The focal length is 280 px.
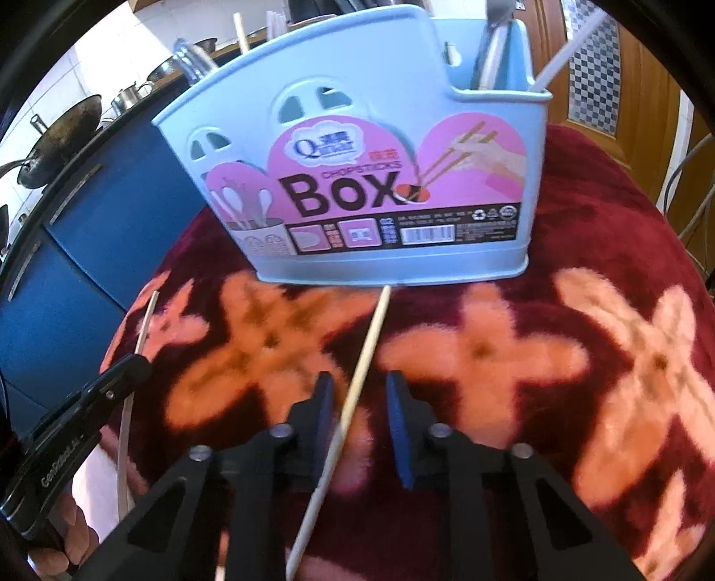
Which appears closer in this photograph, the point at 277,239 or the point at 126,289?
the point at 277,239

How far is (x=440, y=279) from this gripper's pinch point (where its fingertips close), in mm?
75

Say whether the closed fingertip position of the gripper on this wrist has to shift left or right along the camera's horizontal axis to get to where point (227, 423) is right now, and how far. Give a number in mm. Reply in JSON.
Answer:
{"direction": "left", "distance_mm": 72}

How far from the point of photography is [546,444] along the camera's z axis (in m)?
0.084

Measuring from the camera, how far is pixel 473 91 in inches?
2.68

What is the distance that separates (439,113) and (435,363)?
106mm

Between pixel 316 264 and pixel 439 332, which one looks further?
pixel 316 264

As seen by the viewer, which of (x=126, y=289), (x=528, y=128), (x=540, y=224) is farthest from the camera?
(x=126, y=289)

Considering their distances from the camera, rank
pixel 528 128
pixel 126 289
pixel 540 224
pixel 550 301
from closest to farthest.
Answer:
pixel 528 128 < pixel 550 301 < pixel 540 224 < pixel 126 289

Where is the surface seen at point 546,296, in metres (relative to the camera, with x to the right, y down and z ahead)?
(0.106, -0.008, 0.128)

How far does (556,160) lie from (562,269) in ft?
0.565

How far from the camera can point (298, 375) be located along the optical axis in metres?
0.137

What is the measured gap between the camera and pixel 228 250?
234 mm

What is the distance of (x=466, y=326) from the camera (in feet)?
0.423

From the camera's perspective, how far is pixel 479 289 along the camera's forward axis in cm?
14.3

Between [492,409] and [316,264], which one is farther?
[316,264]

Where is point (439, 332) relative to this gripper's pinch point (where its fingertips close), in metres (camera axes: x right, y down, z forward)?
(0.038, -0.026, 0.001)

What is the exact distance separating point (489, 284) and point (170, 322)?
239 millimetres

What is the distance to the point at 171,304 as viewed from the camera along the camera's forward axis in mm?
208

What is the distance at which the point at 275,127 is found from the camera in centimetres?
9.1

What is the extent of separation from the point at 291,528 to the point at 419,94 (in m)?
0.180

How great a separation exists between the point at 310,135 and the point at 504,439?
0.146 m

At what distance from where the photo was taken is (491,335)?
0.122 m

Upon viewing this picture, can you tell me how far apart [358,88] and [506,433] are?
14.5cm

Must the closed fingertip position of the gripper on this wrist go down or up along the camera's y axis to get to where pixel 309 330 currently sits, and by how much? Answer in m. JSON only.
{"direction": "up", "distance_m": 0.026}

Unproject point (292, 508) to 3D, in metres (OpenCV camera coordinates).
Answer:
(-0.029, 0.087, 0.095)

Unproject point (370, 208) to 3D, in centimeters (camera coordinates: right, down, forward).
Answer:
(0.6, -4.8, 12.1)
